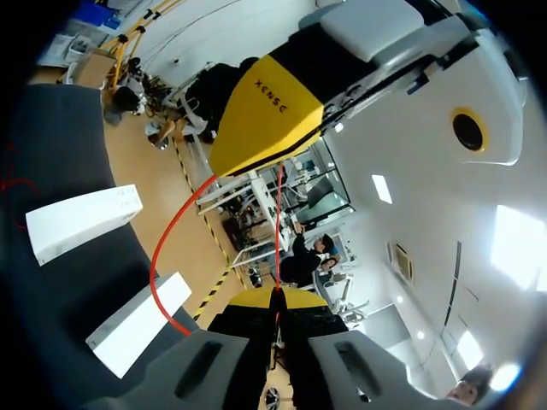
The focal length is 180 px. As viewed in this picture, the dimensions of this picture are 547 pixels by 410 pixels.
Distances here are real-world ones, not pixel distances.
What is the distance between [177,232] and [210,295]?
0.678 metres

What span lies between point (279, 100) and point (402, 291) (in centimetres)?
503.8

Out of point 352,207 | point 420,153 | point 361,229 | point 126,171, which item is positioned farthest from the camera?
point 352,207

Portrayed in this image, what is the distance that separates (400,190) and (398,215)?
62.1 centimetres

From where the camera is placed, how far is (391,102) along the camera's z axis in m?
1.703

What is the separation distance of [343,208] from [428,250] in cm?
399.5

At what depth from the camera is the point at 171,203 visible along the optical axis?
5.006 ft

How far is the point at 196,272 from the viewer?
4.831ft

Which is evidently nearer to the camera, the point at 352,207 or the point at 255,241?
the point at 255,241

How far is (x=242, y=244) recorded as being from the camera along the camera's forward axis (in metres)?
2.434

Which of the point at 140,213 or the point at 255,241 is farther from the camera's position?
the point at 255,241

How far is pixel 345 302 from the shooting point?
224.2 centimetres

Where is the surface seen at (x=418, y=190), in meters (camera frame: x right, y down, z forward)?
(1.987, -0.259, 1.980)

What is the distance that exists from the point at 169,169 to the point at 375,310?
668.6 cm

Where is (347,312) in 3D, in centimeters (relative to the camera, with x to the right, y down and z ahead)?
(110.8, 165.0, 239.3)

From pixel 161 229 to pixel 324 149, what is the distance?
571.3cm

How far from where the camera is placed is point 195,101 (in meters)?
1.260

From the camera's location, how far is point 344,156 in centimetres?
490.4

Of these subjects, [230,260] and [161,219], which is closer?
[161,219]

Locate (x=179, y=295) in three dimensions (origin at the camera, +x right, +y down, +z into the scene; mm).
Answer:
(-212, 186, 311)

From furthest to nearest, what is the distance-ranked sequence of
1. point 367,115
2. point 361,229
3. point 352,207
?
point 352,207, point 361,229, point 367,115

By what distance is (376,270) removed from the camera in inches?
179.44

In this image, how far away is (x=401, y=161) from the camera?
216.0cm
